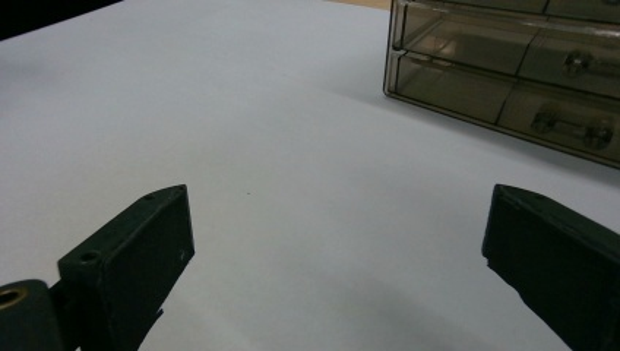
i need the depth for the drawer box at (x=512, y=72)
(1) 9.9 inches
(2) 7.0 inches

(2)

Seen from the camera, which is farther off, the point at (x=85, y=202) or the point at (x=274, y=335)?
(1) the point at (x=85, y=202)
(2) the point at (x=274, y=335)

(1)

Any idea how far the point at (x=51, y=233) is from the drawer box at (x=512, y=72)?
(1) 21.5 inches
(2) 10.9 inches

(2)

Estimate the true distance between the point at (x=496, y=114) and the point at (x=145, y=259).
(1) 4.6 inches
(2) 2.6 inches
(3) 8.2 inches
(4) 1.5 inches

(3)

